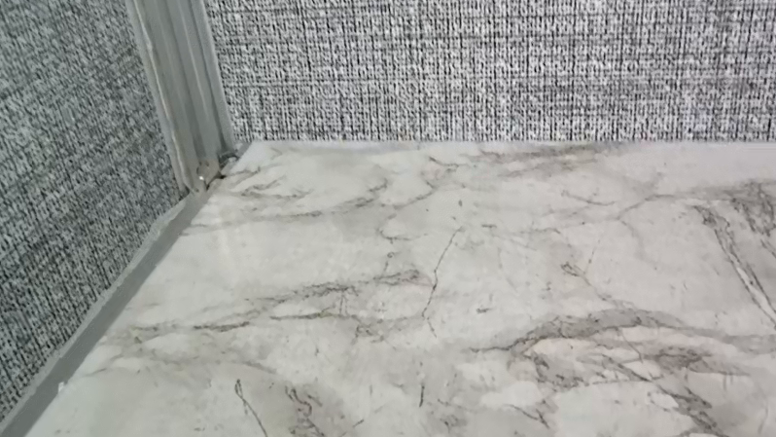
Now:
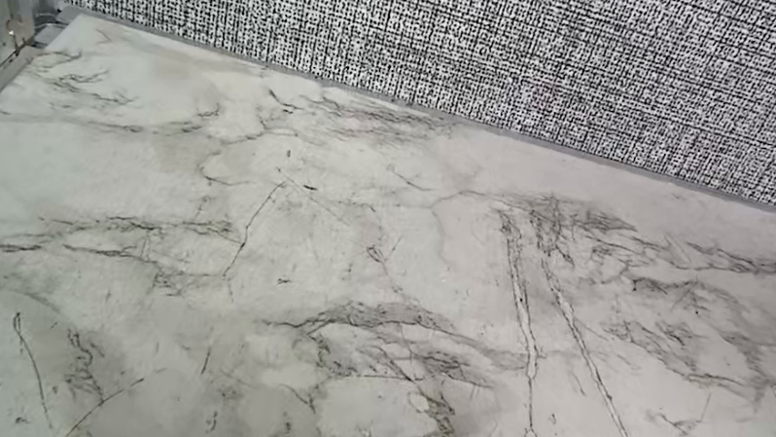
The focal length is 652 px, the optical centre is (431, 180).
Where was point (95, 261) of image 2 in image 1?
[300, 325]
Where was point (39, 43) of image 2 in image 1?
[224, 174]
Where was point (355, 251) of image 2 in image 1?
[549, 271]
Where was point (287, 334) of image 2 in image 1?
[498, 357]
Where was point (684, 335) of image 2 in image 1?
out of view
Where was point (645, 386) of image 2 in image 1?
out of view
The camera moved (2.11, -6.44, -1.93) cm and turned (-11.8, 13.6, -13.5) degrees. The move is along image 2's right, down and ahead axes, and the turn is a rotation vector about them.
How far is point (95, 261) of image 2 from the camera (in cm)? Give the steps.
Same point in image 1: (300, 325)
Lens distortion: small, but non-square pixels can throw off triangulation
Estimated depth ≈ 34.1 cm
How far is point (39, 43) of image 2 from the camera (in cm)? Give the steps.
Same point in image 1: (224, 174)
Lens distortion: small, but non-square pixels can throw off triangulation
Estimated depth ≈ 46.9 cm
